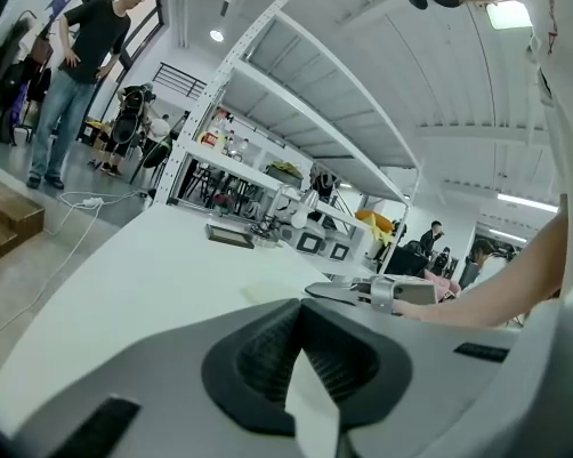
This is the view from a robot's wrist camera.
Input: Distance from camera: which is greater, pixel (396, 151) or pixel (219, 165)?
Output: Pixel (396, 151).
Input: how far apart pixel (390, 131) and pixel (396, 151)
Output: Around 330 mm.
Input: How much distance lies between pixel (331, 259) and pixel (219, 165), point to point?
Output: Around 1129 mm.
Input: How far into the scene is pixel (160, 229), counting from the camera?
Output: Around 396 mm.
Input: how far away is pixel (340, 72) from the camera in this shot
Output: Around 745 mm.
Input: Of pixel (390, 131) and pixel (212, 162), which sits deeper in the scene?
Output: Pixel (390, 131).
Input: distance from pixel (212, 162) to pixel (340, 72)?
Output: Around 902 mm.
